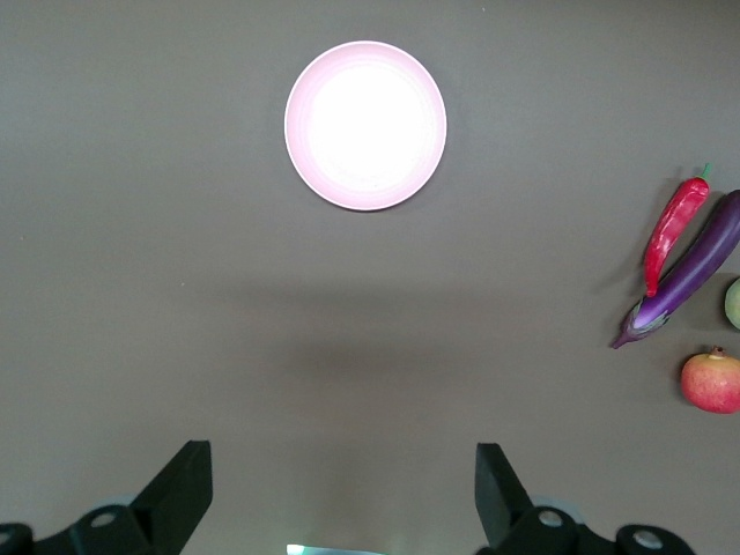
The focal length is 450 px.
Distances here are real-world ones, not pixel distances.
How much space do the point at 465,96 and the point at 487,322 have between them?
0.965 ft

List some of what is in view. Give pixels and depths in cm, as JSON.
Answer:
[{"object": "pink plate", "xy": [367, 126], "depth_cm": 55.5}]

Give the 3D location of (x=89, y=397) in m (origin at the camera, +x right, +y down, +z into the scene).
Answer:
(-0.413, 0.167, 0.645)

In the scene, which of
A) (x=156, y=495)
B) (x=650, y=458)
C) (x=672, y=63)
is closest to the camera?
(x=156, y=495)

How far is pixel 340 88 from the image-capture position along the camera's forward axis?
0.546 m

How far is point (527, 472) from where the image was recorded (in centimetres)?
65.8

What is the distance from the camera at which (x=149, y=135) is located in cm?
57.0

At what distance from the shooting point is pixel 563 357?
622 mm

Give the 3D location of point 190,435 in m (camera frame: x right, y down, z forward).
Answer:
(-0.270, 0.225, 0.655)

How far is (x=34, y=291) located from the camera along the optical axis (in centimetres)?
61.5

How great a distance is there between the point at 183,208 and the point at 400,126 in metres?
0.302

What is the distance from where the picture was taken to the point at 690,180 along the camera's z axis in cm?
56.0

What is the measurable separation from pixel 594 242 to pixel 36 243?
749 millimetres

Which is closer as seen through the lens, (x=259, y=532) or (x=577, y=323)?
(x=577, y=323)

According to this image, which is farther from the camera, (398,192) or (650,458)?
(650,458)

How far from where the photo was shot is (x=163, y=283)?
0.609 metres

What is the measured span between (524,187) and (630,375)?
0.307 m

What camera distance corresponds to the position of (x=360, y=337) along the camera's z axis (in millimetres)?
620
